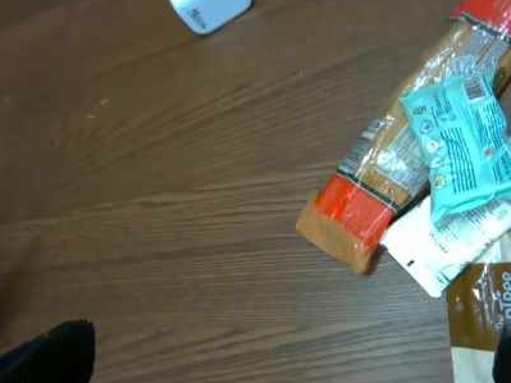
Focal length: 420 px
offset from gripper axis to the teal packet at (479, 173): 14.4 centimeters to the right and 4.8 centimeters down
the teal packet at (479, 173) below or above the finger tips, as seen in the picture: above
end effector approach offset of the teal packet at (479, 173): 22.7 centimeters
